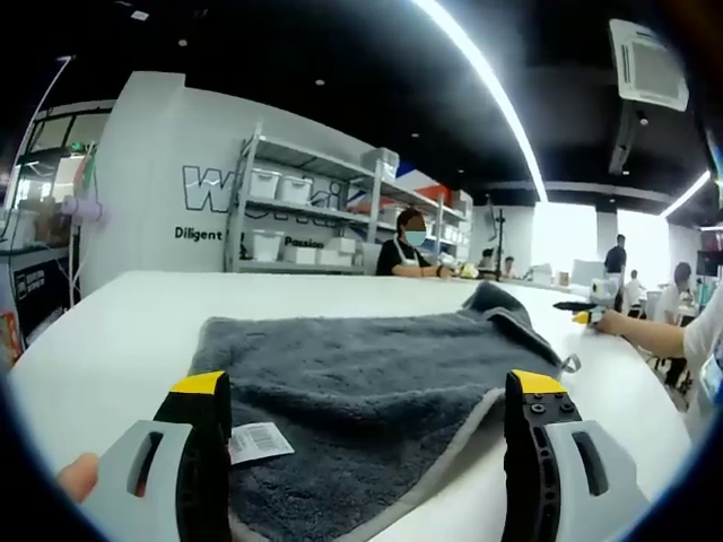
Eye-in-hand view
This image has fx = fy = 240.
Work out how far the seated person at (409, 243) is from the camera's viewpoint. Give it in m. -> The distance between the lens and the seated person at (409, 243) is 1.79 meters.
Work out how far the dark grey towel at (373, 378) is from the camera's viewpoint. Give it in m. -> The distance between the lens and the dark grey towel at (373, 378) is 0.21 meters.
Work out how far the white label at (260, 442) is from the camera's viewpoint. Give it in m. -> The distance between the lens and the white label at (260, 442) is 0.10 meters.
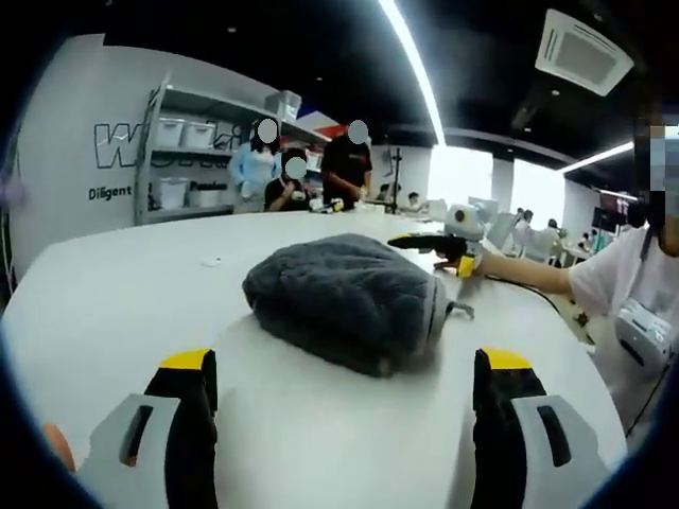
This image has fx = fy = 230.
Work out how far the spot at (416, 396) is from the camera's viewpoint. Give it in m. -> The distance between the lens and the spot at (416, 396) is 0.13 meters.
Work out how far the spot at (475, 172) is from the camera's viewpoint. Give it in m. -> The distance between the lens and the spot at (475, 172) is 4.96 meters.
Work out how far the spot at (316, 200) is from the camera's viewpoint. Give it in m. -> The distance between the lens and the spot at (316, 200) is 1.42 meters.
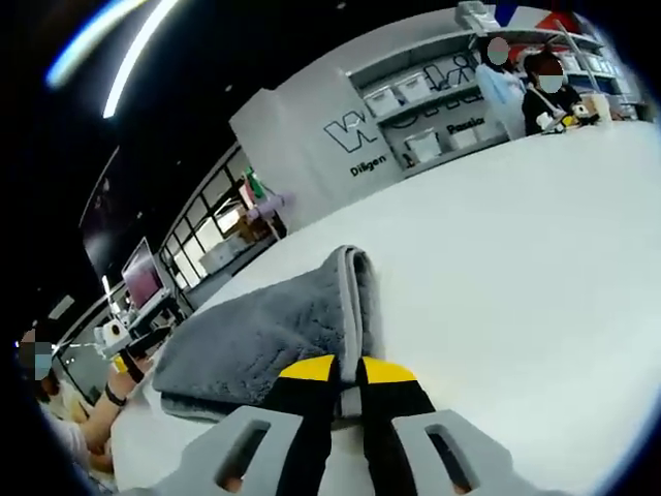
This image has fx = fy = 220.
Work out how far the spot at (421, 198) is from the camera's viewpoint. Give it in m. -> The distance between the lens and the spot at (421, 198) is 0.46 meters.
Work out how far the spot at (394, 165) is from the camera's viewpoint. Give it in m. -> The distance between the lens and the spot at (394, 165) is 2.40 meters.
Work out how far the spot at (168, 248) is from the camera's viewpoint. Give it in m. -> The distance between the lens and the spot at (168, 248) is 4.86 meters.
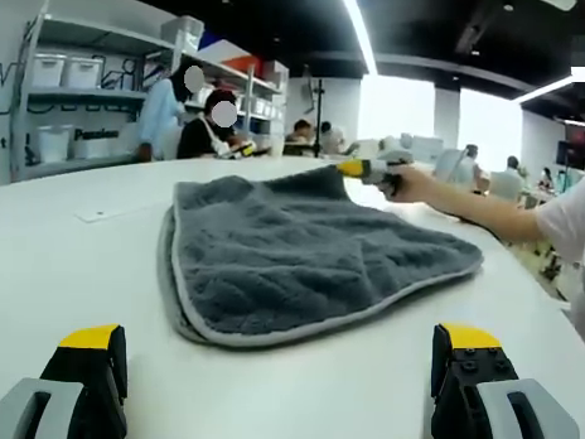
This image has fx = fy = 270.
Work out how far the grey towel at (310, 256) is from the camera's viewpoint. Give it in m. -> The distance between the lens and the grey towel at (310, 256) is 0.21 meters.
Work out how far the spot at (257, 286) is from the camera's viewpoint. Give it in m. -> The distance between the lens and the spot at (257, 286) is 0.16 meters.
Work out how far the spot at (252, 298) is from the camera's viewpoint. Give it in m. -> The distance between the lens and the spot at (252, 298) is 0.16 meters.
